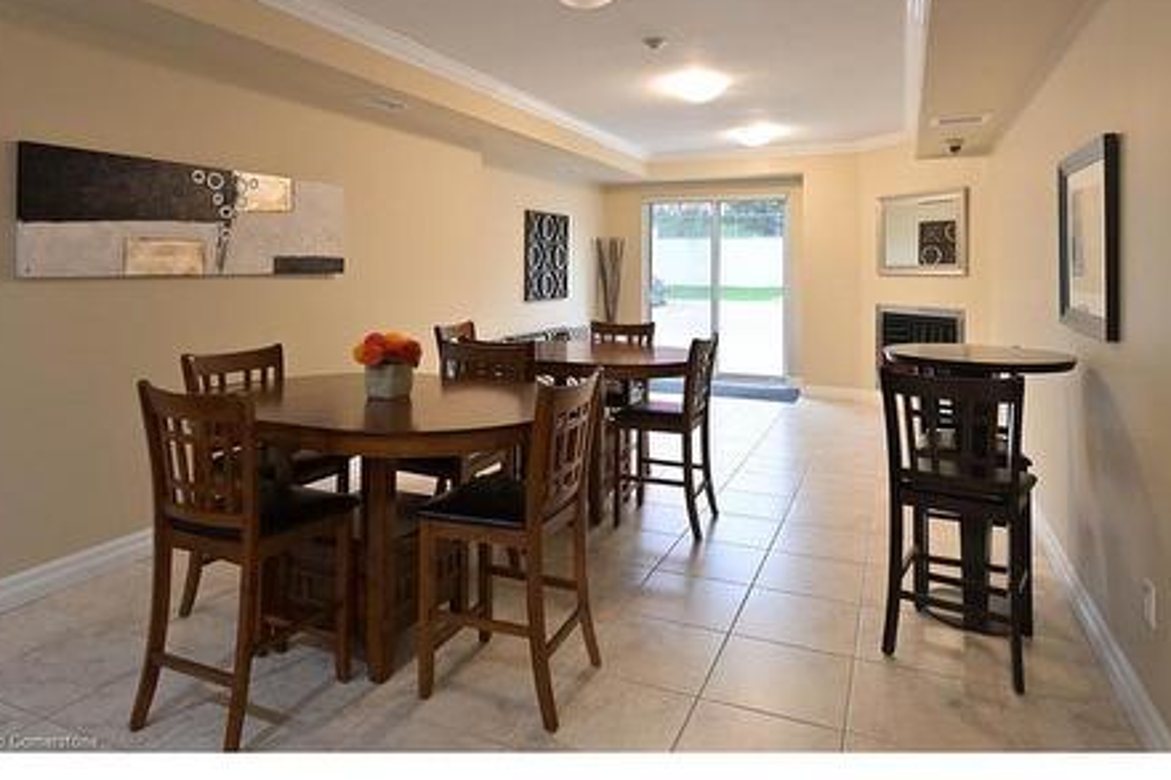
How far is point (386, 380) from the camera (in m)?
2.488
